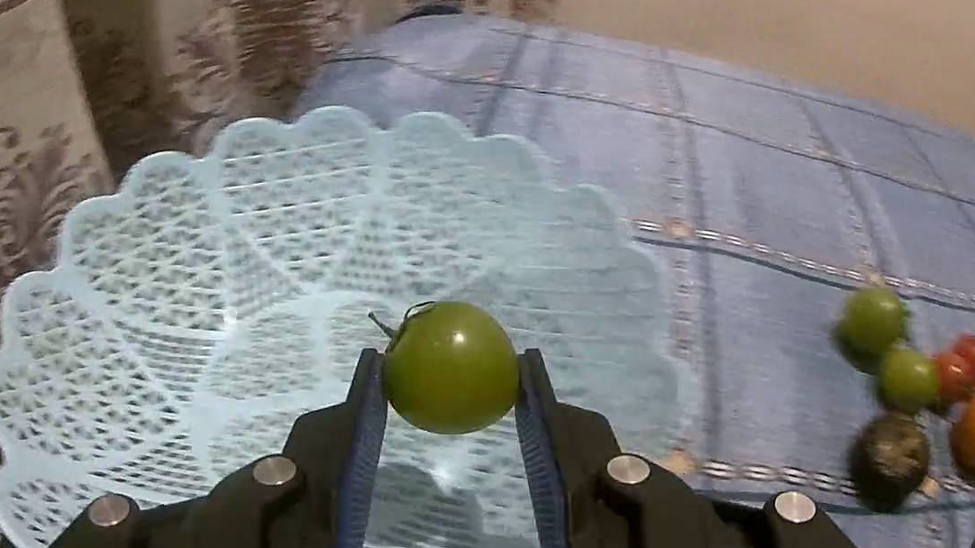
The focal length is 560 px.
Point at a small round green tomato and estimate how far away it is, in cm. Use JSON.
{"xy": [450, 368], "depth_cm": 10.9}
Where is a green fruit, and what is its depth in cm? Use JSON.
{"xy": [875, 319], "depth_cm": 19.4}
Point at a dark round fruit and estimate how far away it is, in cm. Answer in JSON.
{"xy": [890, 453], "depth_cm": 14.8}
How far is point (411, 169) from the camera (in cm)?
23.7
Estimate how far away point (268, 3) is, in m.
0.377
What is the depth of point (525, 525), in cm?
15.3
